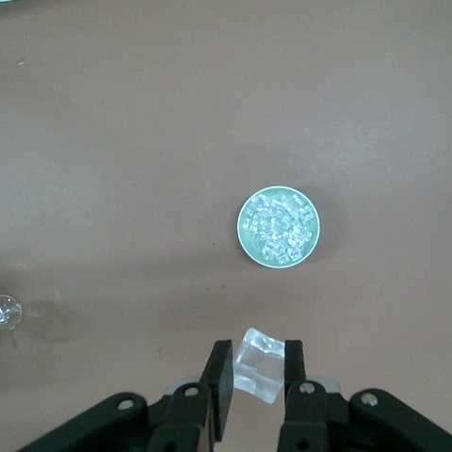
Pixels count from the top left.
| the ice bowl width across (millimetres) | 137 |
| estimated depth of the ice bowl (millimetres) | 609 |
